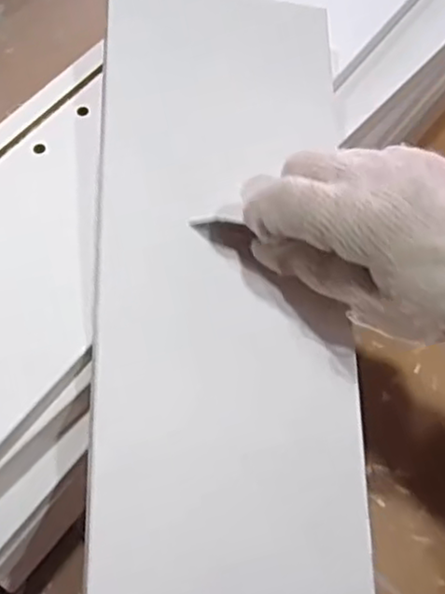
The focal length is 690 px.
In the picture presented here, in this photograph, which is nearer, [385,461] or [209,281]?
[209,281]

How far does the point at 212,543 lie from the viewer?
30.2 cm

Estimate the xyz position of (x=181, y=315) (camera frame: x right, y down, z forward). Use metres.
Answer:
(-0.019, 0.007, 0.311)

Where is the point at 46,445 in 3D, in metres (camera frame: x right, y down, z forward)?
(-0.081, 0.066, 0.322)

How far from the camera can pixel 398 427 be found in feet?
1.411

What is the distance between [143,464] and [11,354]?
7.4 centimetres

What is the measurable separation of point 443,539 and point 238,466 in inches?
6.38

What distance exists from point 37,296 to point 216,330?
0.083 meters

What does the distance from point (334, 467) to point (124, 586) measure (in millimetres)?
101

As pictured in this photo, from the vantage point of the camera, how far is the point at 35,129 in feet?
1.151

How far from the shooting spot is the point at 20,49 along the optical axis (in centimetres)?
54.9

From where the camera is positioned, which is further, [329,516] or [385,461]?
[385,461]

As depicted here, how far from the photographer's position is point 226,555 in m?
0.303

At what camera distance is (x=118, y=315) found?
30.0 cm

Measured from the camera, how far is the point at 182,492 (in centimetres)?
30.1

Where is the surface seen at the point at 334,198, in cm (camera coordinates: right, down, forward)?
(4.4, -3.9, 27.1)

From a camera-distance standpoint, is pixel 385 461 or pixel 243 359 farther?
pixel 385 461

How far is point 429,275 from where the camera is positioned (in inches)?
10.60

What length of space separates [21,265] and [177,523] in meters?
0.132

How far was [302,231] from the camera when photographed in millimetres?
277

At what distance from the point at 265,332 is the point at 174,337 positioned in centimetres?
4.2
